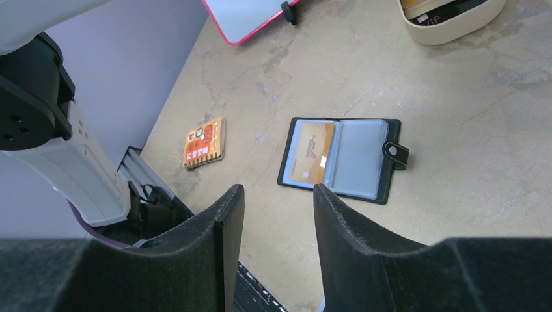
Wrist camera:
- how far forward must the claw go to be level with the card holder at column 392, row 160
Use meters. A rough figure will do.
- The card holder at column 392, row 160 is 0.12 m ahead.
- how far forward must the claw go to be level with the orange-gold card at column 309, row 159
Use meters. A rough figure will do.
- The orange-gold card at column 309, row 159 is 0.16 m ahead.
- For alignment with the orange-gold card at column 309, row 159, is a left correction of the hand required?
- no
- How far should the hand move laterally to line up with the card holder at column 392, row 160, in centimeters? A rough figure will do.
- About 13 cm right, I think.
